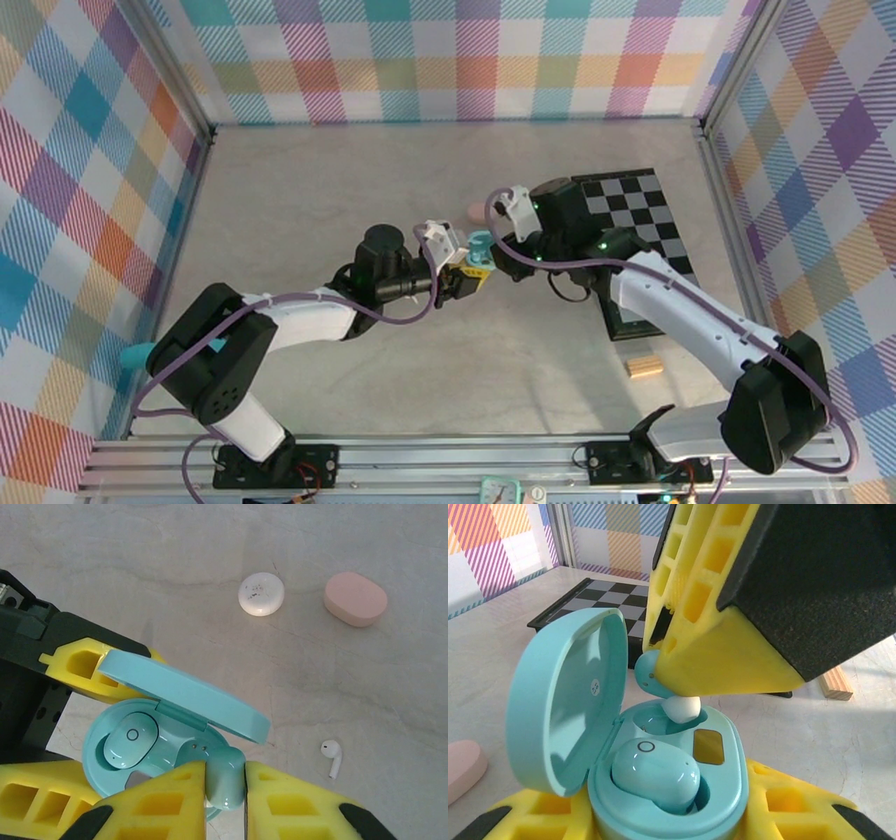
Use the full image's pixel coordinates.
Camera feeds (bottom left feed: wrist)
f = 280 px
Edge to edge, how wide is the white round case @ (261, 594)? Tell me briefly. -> Something like 48 mm.
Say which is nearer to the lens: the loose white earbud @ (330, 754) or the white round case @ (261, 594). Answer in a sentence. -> The closer one is the loose white earbud.
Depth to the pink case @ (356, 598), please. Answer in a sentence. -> That's 261 mm.
